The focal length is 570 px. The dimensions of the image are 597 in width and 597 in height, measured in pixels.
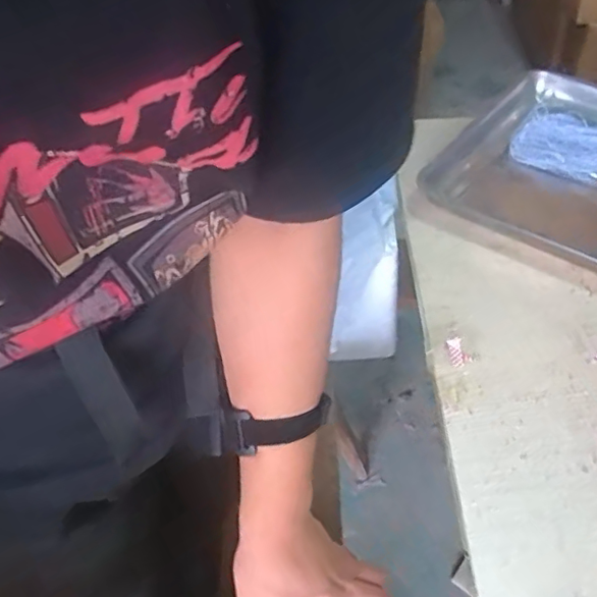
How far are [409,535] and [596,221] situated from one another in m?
0.771

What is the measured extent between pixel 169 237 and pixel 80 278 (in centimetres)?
5.4

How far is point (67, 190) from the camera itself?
0.906 ft

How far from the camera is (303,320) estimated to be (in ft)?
1.328

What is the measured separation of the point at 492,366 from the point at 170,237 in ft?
1.430

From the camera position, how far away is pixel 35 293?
27.3cm

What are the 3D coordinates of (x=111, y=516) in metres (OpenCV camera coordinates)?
(-0.170, 0.205, 0.560)

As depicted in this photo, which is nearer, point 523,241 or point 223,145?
point 223,145

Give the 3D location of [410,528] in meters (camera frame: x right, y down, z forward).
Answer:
(0.247, 0.504, 1.200)

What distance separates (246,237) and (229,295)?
4.6 centimetres

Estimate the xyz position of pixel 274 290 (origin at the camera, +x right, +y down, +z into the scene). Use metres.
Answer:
(-0.014, -0.004, 0.404)

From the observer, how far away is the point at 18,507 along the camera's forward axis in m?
0.480

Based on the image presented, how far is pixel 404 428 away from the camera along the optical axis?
1.362 m

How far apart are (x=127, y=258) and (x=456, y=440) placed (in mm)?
401

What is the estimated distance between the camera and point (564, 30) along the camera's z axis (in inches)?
77.67

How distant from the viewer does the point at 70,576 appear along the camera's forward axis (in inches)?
22.20

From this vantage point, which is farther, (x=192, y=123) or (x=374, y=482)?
(x=374, y=482)

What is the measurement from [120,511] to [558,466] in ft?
1.415

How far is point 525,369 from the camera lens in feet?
2.046

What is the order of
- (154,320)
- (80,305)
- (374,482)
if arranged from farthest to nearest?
1. (374,482)
2. (154,320)
3. (80,305)

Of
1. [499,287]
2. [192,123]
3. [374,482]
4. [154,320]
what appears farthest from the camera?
[374,482]

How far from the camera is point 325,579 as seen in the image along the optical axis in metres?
0.451

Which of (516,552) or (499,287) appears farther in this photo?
(499,287)
